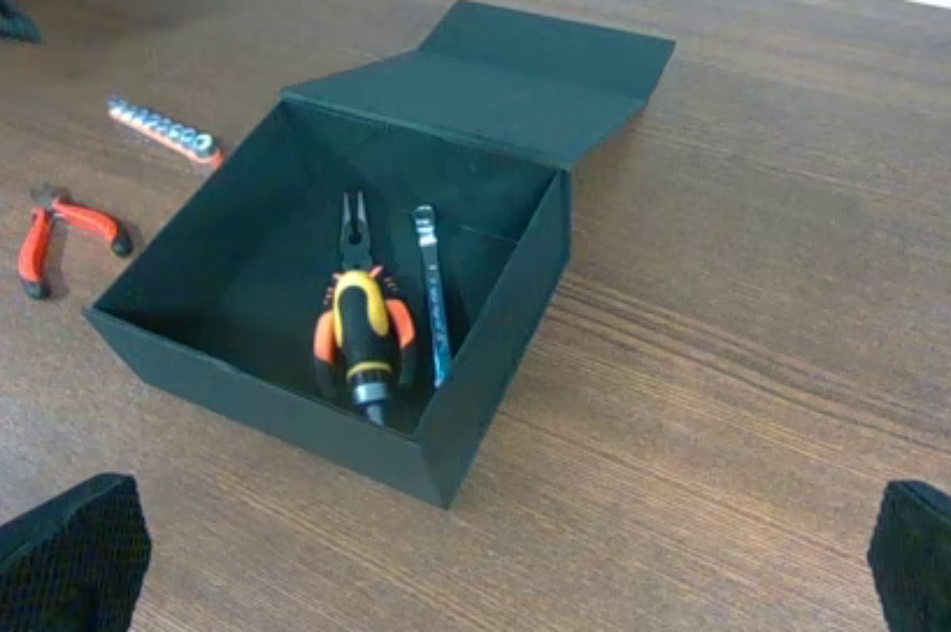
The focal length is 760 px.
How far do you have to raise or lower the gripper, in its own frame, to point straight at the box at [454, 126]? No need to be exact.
It's 56 mm down in the gripper's frame.

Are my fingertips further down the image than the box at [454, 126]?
Yes.

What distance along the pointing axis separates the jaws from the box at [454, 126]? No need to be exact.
The box at [454, 126] is 374 mm ahead.

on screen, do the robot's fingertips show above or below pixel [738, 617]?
In the picture, the robot's fingertips are above pixel [738, 617].

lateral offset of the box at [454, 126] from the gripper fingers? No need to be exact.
35 mm left, more or less.

